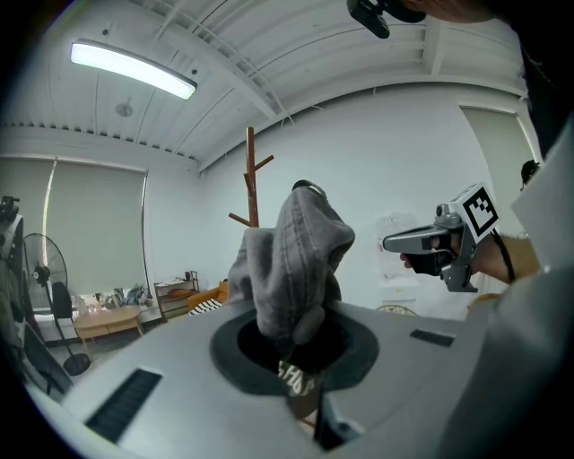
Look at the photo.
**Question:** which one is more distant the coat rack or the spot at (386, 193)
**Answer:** spot at (386, 193)

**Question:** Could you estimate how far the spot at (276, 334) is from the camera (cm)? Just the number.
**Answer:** 6.2

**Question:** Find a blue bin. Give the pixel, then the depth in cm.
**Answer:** not in frame

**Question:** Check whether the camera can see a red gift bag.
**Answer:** no

